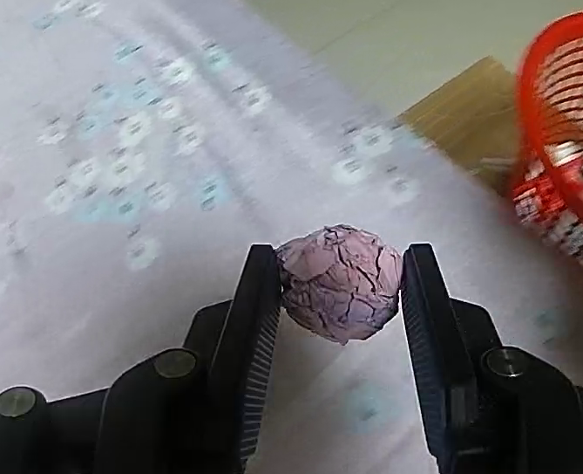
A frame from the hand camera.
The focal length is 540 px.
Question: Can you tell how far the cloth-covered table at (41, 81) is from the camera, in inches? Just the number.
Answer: 14.2

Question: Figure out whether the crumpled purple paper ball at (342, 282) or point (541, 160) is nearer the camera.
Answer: crumpled purple paper ball at (342, 282)

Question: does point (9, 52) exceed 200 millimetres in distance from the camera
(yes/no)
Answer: Yes

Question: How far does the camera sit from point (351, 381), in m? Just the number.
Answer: 0.245

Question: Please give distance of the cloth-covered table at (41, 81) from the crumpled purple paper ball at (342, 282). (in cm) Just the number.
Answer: 34.1

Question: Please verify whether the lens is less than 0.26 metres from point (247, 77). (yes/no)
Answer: No

